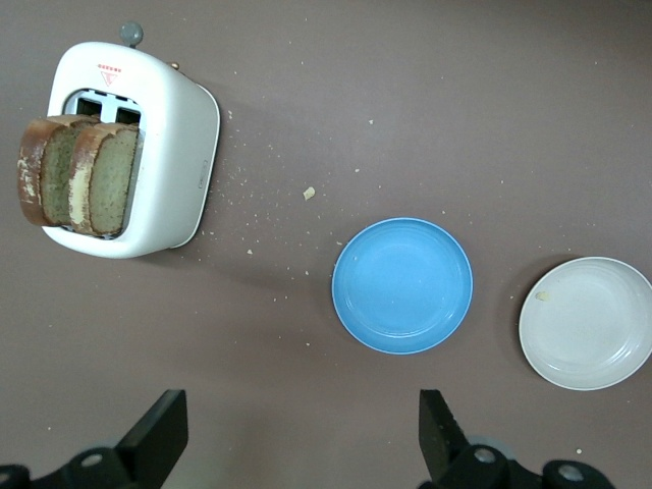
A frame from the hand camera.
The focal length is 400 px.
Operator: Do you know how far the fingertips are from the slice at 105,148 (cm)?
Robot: 30.9
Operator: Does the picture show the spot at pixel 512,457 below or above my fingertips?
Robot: Below
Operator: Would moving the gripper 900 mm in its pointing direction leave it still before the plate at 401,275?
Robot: Nope
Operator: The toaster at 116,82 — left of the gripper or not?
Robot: Yep
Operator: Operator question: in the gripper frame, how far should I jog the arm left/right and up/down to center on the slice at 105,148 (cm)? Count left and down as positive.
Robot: (19.2, -13.6)
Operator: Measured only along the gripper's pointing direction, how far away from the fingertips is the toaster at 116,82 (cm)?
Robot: 25.0
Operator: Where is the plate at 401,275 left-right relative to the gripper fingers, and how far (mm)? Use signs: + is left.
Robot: -114
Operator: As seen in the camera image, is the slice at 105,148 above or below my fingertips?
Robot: Above
